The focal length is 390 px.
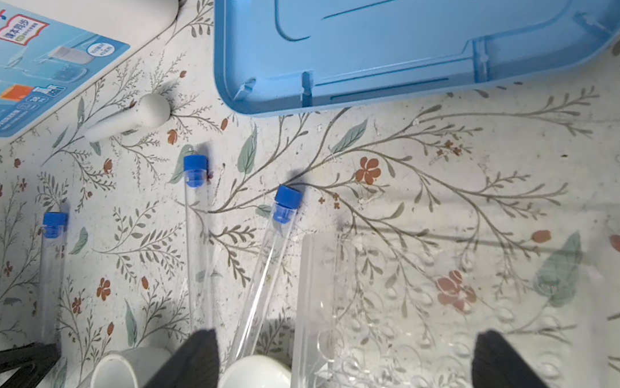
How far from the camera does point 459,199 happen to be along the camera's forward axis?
0.200m

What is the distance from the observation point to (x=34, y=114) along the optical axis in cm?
37.5

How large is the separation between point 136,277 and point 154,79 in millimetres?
147

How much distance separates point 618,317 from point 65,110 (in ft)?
1.465

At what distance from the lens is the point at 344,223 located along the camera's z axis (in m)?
0.234

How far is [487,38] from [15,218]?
454 mm

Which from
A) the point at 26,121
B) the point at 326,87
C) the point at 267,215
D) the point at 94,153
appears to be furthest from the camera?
the point at 26,121

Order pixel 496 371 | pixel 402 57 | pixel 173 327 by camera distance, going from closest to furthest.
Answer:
pixel 496 371 → pixel 402 57 → pixel 173 327

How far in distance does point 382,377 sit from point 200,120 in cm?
20.3

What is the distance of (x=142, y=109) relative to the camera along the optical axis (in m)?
0.295

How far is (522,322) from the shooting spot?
0.604ft

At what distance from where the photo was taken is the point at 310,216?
0.246 m

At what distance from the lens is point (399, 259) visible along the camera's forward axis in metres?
0.216

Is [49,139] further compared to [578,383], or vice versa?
[49,139]

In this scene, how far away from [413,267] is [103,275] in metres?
0.260

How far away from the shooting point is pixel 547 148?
0.178m

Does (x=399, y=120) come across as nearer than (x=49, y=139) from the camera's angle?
Yes

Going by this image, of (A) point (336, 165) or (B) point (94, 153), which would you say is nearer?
(A) point (336, 165)

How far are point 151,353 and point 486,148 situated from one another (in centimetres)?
24.9

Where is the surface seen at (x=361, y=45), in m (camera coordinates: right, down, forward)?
(0.031, -0.084, 0.223)

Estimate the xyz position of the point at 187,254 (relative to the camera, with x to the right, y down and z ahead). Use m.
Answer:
(-0.086, 0.038, 0.298)

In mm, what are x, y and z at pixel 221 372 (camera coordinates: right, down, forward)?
(-55, 105, 277)

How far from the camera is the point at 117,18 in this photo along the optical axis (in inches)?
11.09
